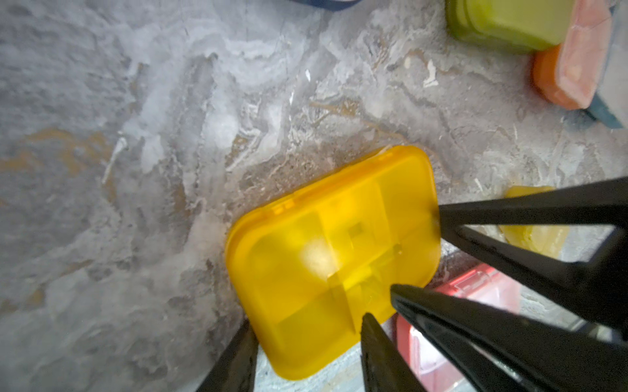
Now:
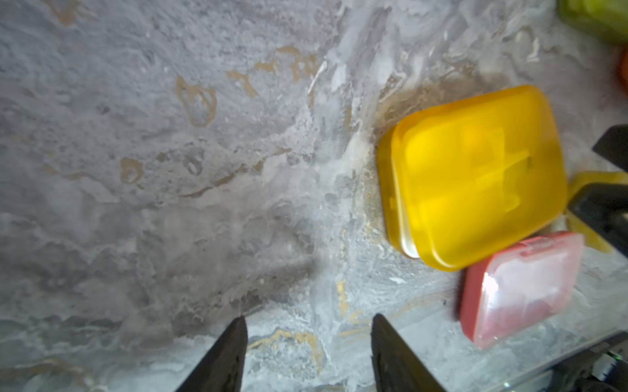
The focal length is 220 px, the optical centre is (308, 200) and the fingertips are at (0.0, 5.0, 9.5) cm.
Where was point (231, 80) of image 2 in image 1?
out of view
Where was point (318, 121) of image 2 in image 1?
[130, 215]
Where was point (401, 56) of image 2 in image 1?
[248, 110]
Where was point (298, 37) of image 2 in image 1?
[64, 115]
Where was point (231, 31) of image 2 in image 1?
out of view
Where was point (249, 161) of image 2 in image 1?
[15, 294]
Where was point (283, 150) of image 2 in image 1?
[78, 264]
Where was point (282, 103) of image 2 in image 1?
[59, 205]
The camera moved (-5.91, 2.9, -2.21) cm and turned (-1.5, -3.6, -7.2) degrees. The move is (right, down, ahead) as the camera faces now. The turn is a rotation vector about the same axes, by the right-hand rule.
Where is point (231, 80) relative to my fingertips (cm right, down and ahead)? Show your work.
Match in image 1: out of view, so can't triangulate
Depth ≈ 8.4 cm
Right of the camera ≈ -2.9 cm
Down from the camera ≈ -4.3 cm
From the fingertips = (right, down, depth) − fingertips = (-2.9, -4.3, 8.4) − (0.0, 5.0, 9.5) = (-2.9, -9.3, -1.1) cm
Between the fingers? no
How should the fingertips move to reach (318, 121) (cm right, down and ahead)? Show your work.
Match in image 1: (130, 215)
Lens distortion: small
Without the rotation = (130, 215) rotated by (1.5, 3.6, 7.2) degrees = (152, 188)
Disparity in x = 152 − 318 = -166 px
Pixels from centre = 152 − 308 = -156 px
Depth = (focal length × move right − pixels from centre × move ahead) ÷ disparity = (220 × (-5.91) − (-156) × (-2.21)) ÷ (-166) = (-1300.2 − 344.76) ÷ (-166) = -1644.96 ÷ (-166) = 9.9 cm
Right of the camera ≈ 0.4 cm
Down from the camera ≈ -3.3 cm
From the fingertips = (right, down, depth) − fingertips = (0.4, -3.3, 9.9) − (0.0, 5.0, 9.5) = (0.4, -8.3, 0.4) cm
Between the fingers? no
